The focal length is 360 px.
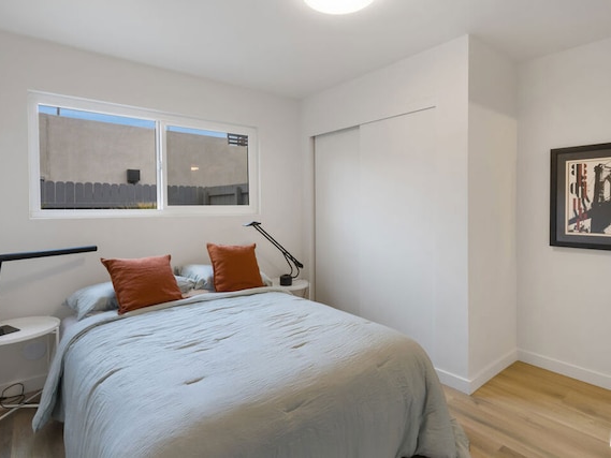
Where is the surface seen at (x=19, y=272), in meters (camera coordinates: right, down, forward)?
(-1.97, 0.30, 2.56)

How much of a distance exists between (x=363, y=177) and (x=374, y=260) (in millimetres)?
754

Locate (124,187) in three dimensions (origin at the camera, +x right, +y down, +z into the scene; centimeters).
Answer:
(-151, -35, 305)

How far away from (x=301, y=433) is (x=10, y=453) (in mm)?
1741

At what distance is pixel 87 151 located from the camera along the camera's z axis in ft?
9.51

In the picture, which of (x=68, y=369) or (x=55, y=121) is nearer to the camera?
(x=68, y=369)

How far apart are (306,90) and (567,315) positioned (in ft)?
10.0

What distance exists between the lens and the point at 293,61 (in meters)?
2.92

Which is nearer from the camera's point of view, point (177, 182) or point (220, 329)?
point (220, 329)

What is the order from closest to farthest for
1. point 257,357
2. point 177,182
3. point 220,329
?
1. point 257,357
2. point 220,329
3. point 177,182

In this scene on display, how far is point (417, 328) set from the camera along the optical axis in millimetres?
2875

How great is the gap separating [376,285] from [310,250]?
0.96 meters

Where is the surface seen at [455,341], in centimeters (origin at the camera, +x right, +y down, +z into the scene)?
(111, 83, 259)

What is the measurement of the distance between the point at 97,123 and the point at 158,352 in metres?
2.10

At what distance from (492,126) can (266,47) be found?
1799 millimetres

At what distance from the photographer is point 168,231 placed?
316 cm

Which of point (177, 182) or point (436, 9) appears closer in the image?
point (436, 9)

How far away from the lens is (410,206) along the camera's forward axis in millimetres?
2856

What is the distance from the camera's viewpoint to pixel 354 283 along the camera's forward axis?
347cm

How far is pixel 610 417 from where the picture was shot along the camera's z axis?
216 centimetres

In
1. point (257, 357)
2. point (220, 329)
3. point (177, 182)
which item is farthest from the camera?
point (177, 182)

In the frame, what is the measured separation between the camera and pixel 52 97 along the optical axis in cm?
270

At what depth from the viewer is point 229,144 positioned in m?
3.60
